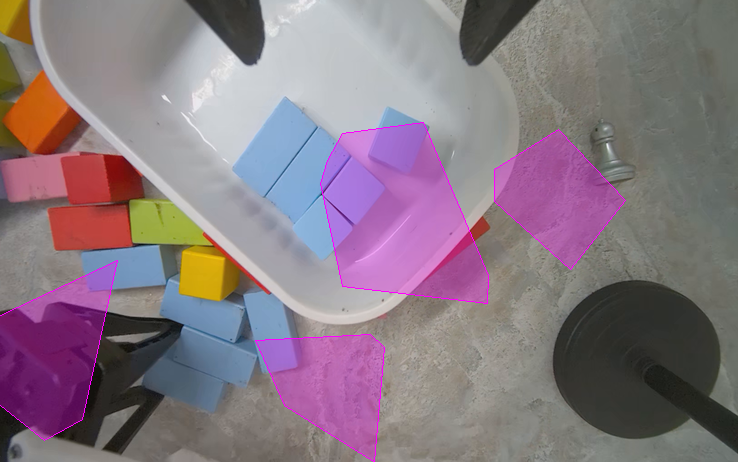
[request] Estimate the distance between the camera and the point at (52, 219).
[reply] 21 cm
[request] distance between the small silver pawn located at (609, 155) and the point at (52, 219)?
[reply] 39 cm
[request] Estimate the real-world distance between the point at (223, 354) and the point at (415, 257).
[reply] 16 cm
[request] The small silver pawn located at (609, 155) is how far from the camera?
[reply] 20 cm
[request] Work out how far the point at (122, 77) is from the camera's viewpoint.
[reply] 19 cm
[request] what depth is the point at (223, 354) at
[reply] 22 cm
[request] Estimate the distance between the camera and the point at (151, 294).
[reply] 23 cm
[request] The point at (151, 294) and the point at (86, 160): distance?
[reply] 10 cm
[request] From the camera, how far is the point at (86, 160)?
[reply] 19 cm
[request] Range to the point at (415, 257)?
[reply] 18 cm
